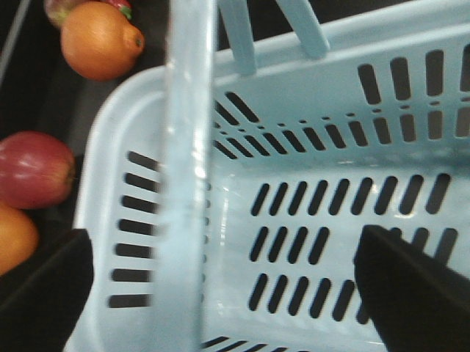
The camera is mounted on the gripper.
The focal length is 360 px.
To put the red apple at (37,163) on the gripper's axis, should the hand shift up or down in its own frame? down
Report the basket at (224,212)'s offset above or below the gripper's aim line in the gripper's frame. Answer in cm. 10.0 cm down
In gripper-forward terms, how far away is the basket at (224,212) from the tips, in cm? 20.0 cm
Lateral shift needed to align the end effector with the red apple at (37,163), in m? 0.209 m to the left
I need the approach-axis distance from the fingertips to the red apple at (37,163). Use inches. 11.1 in
